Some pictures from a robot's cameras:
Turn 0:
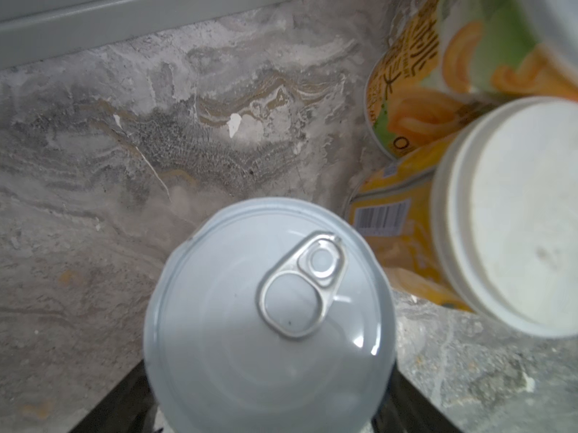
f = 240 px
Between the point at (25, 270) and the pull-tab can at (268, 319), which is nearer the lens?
The pull-tab can at (268, 319)
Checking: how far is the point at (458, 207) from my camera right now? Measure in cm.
7.4 centimeters
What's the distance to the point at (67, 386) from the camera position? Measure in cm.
10.8 centimeters
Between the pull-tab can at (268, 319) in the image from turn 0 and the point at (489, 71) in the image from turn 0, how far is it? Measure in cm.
10.3 centimeters
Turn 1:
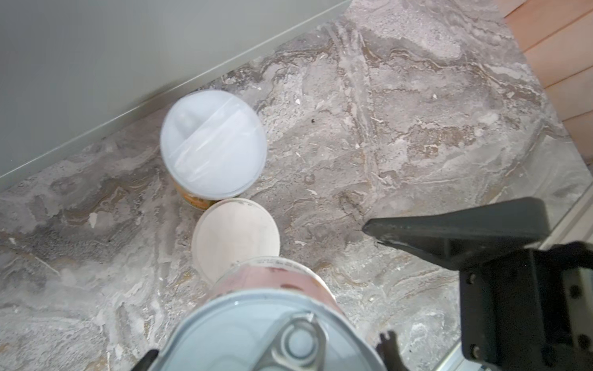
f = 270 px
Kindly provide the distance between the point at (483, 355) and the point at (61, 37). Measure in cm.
28.3 centimeters
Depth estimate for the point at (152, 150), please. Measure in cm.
25.1 centimeters
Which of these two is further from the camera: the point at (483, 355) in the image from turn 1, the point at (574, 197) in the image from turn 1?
The point at (574, 197) in the image from turn 1
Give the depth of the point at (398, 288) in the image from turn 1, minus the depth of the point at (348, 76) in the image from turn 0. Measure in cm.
16.9 centimeters
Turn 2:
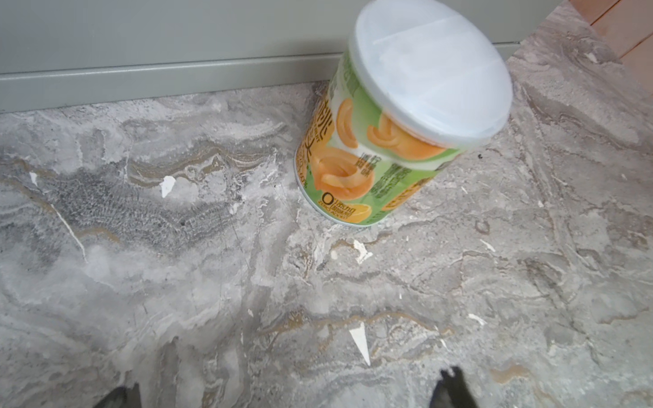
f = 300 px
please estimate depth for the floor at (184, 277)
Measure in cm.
13.9 centimeters
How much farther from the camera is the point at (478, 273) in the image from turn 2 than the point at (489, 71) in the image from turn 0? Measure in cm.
13.1 centimeters
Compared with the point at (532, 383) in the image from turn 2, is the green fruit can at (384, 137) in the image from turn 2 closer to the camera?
Yep
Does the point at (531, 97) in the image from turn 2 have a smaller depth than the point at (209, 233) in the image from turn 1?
Nope
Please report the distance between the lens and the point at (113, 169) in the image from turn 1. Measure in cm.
23.5 centimeters
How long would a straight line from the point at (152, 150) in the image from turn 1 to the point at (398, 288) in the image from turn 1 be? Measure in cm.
30.4 centimeters
